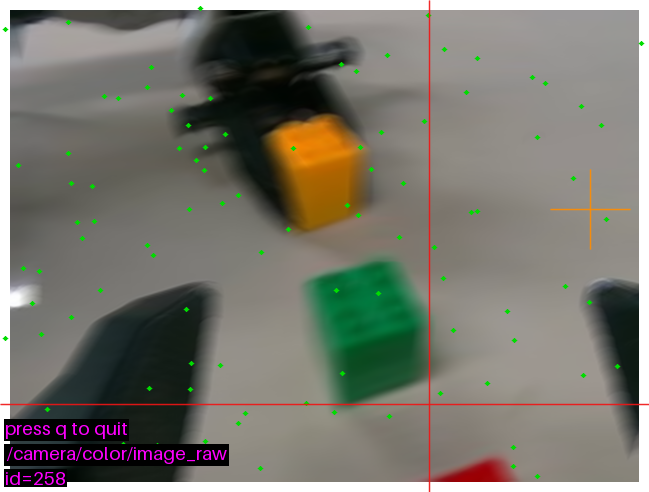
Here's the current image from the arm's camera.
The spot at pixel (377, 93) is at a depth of 35 cm.
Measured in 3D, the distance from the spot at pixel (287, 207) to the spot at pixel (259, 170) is 2 cm.
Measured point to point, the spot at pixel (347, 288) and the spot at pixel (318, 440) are 5 cm apart.
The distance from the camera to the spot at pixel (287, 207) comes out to 26 cm.
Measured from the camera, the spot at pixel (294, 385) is 21 cm away.
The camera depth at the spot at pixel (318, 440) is 19 cm.
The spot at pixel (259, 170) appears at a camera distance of 26 cm.
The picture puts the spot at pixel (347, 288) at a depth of 19 cm.
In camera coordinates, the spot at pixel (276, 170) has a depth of 26 cm.
